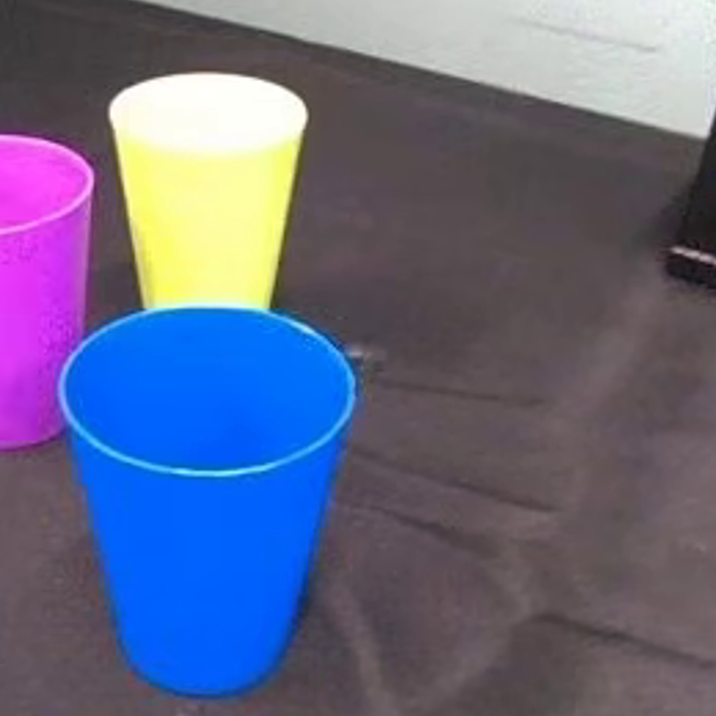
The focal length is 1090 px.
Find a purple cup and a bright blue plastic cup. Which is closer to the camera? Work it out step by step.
Purple cup: at (9, 185), depth: about 34.0 cm
Bright blue plastic cup: at (205, 414), depth: about 27.7 cm
Compare the depths: 27.7 < 34.0
Closer: bright blue plastic cup
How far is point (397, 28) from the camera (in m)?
0.889
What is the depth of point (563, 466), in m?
0.345
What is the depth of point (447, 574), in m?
0.306
